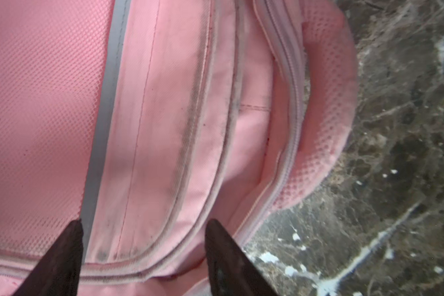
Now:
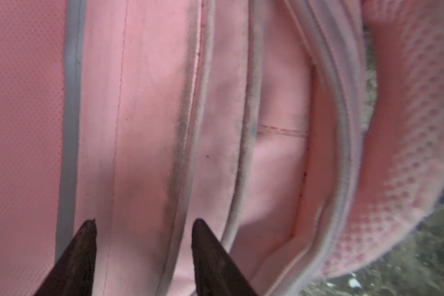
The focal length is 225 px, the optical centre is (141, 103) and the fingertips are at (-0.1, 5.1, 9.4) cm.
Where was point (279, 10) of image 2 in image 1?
[255, 26]
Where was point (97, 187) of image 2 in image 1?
[125, 139]
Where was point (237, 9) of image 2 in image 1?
[229, 23]
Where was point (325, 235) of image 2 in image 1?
[281, 173]
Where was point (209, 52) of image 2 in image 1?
[214, 46]
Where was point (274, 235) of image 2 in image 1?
[247, 183]
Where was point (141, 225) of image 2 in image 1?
[158, 168]
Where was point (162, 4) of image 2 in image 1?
[184, 11]
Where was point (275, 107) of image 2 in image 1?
[250, 91]
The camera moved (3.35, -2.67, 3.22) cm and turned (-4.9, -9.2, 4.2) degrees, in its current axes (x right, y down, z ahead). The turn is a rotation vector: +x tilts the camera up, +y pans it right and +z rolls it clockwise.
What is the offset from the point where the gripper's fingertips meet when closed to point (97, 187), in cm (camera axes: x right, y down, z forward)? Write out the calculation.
In image 1: (125, 139)
Lens distortion: small
Corrected for the turn = (125, 139) rotated by (4.9, 9.2, -4.2) degrees = (163, 119)
Parallax in y = 119 - 187 = -68 px
Pixels from centre = 119 - 103 = 16 px
Depth = (focal length * move down - pixels from centre * move ahead) / parallax = (225 * (-2.67) - 16 * 3.22) / (-68) = (-600.75 - 51.52) / (-68) = -652.27 / (-68) = 9.6 cm
Right of the camera: about -1.9 cm
Down from the camera: about 3.3 cm
From the fingertips = (right, down, depth) - fingertips = (-1.9, 3.3, 9.6) - (-0.1, 5.1, 9.4) = (-1.8, -1.8, 0.2) cm
Would the fingertips close on that exact spot? maybe
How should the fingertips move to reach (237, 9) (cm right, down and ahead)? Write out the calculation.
In image 1: (229, 23)
Lens distortion: small
Corrected for the turn = (229, 23) rotated by (4.9, 9.2, -4.2) degrees = (270, -16)
Parallax in x = 270 - 237 = 33 px
Pixels from centre = 270 - 141 = 129 px
Depth = (focal length * move right - pixels from centre * move ahead) / parallax = (225 * 3.35 - 129 * 3.22) / 33 = (753.75 - 415.38) / 33 = 338.37 / 33 = 10.3 cm
Right of the camera: about 4.4 cm
Down from the camera: about -4.0 cm
From the fingertips = (right, down, depth) - fingertips = (4.4, -4.0, 10.3) - (-0.1, 5.1, 9.4) = (4.5, -9.1, 0.9) cm
Would the fingertips close on that exact spot? no
